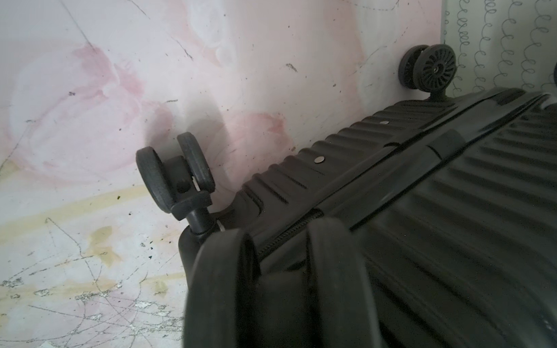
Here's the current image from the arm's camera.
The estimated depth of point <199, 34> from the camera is 19.1 cm.
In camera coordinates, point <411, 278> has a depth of 11.0 cm.
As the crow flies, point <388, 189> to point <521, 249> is 7.2 cm.
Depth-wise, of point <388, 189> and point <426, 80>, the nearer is point <388, 189>.
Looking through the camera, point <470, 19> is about 31.4 cm away.
